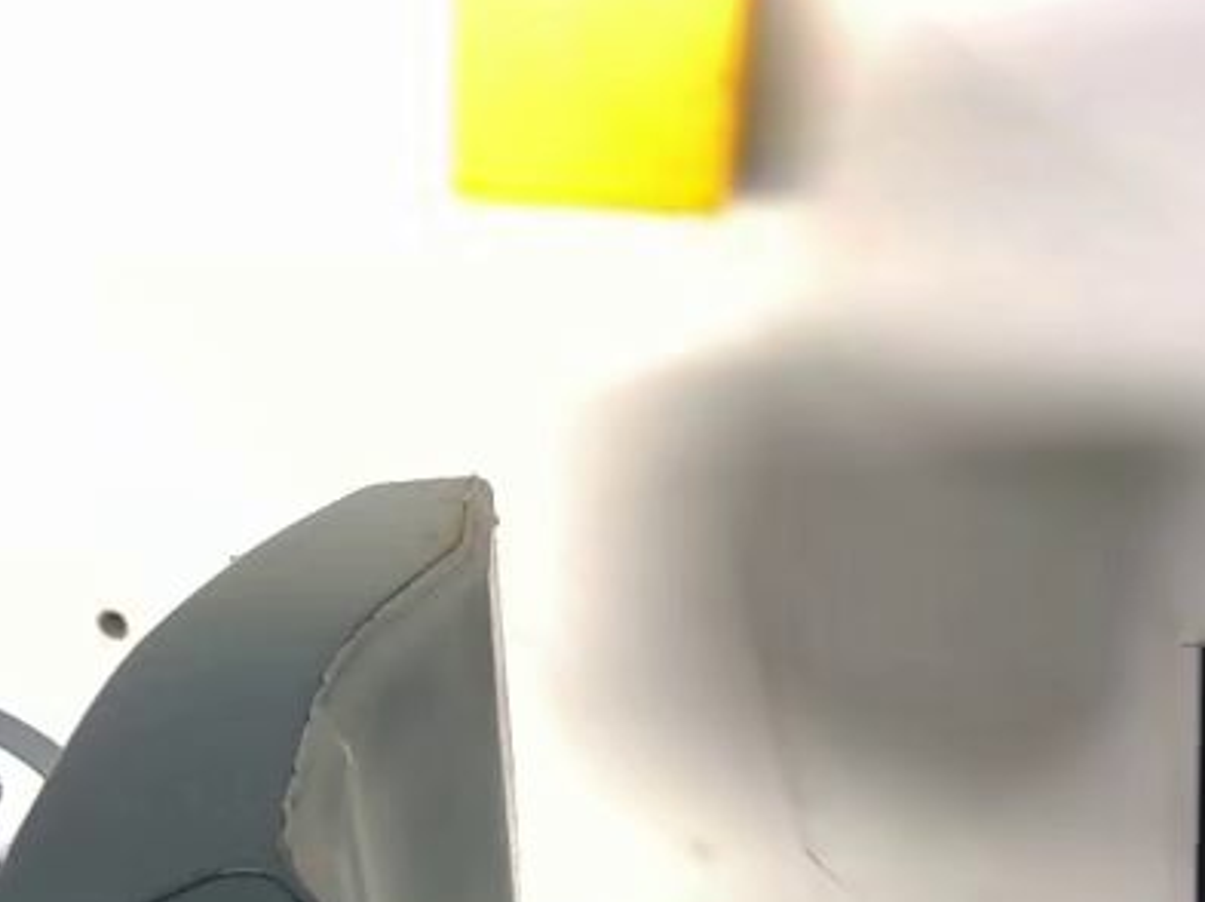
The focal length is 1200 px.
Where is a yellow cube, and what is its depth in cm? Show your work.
Pixel: (605, 13)
Edge pixels: (459, 50), (744, 58)
Size in the image = √((744 - 459)² + (58 - 50)²) = 285 px
Real size ≈ 3.9 cm
Distance from the camera = focal length × real size / size in the image = 1200 × 3.9 / 285 = 16.4 cm
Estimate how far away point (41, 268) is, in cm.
24.6
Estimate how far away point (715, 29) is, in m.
0.158
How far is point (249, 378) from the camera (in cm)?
24.7
